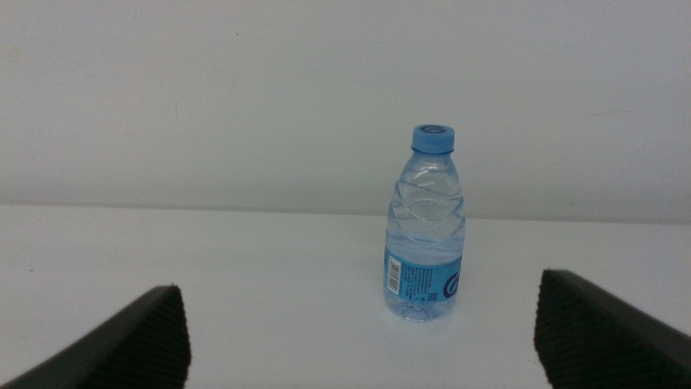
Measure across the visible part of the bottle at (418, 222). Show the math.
Actual size ≈ 6.0 cm
Edge pixels: (388, 220), (465, 225)
Size in pixels = √((465 − 388)² + (225 − 220)²) = 77 px
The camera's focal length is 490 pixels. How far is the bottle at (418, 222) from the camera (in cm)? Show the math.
Distance from the camera = focal length × actual size / size in pixels = 490 × 6.0 / 77 = 38.2 cm
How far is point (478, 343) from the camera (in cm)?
41.1
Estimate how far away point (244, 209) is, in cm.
67.6
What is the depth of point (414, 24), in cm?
56.6
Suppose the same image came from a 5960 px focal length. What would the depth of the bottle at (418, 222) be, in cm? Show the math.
Distance from the camera = focal length × actual size / size in pixels = 5960 × 6.0 / 77 = 464.4 cm
